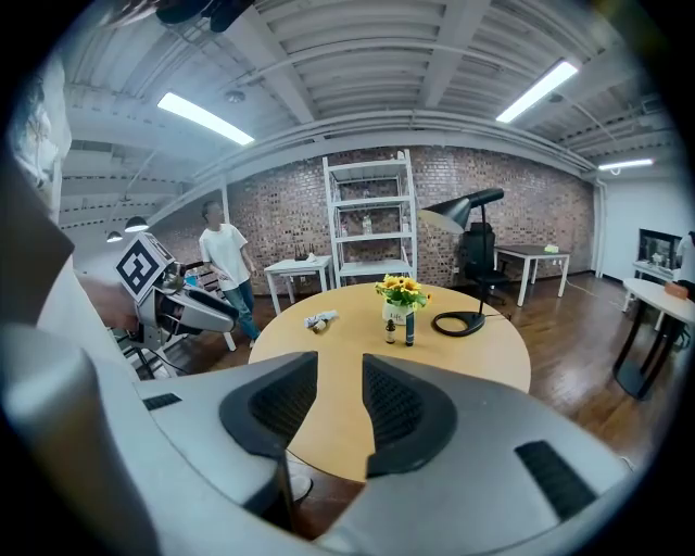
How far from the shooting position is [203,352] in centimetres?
152.1

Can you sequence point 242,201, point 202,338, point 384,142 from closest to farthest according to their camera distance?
point 202,338 → point 384,142 → point 242,201

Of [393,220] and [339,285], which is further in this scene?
[393,220]

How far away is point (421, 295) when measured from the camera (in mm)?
532

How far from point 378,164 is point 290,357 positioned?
2064mm

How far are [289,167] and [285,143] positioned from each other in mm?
435

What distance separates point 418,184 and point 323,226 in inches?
64.60

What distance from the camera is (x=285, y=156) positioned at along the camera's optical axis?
7.823ft

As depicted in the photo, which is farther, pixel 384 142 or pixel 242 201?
pixel 242 201

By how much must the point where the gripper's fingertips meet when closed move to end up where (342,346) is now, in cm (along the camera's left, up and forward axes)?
(-0.3, -19.4, 40.2)

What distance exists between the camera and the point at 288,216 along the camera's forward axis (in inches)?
104.47

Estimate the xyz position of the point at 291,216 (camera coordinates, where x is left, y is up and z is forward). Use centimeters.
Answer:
(88.9, 94.0, 264.4)

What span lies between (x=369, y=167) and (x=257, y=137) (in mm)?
2156

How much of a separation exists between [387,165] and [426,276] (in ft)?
5.741

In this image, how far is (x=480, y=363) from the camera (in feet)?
1.100

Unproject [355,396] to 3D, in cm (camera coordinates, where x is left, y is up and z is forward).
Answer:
(-2.8, -29.0, 32.4)

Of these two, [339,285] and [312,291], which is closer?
[339,285]

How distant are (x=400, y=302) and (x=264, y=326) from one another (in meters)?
2.168

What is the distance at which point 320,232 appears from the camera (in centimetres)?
262.5

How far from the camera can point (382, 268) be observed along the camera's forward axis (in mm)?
2046

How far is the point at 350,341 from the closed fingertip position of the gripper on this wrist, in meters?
0.466

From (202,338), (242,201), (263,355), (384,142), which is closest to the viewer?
(263,355)

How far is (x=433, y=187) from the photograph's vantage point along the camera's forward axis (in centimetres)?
215.9

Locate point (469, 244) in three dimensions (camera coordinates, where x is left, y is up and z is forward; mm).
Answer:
(-1776, 379, 1962)

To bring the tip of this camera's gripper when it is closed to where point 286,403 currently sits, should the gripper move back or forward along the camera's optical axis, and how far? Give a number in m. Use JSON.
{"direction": "back", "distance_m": 0.036}

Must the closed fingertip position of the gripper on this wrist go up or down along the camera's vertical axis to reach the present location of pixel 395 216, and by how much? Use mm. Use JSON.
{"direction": "up", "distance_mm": 892}

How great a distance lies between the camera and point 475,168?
76.63 inches
